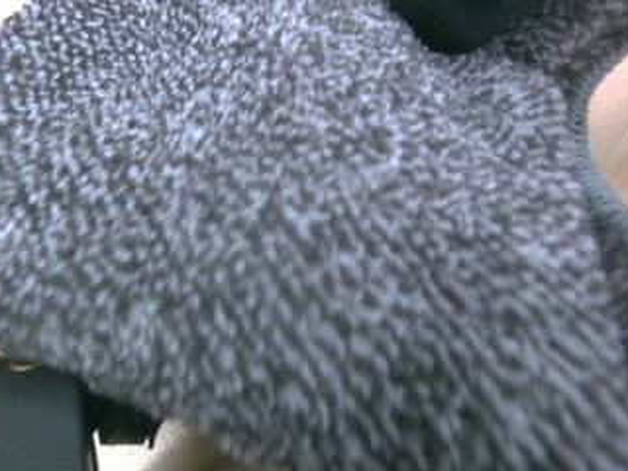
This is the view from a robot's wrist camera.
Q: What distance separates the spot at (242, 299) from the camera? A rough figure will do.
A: ~51mm
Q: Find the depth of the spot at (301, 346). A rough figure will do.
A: ~48mm
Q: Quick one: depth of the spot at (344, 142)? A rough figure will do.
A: ~56mm
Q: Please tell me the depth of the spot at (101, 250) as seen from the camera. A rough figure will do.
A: ~55mm
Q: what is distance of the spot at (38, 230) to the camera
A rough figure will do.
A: ~56mm
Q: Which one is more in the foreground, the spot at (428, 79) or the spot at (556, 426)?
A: The spot at (556, 426)
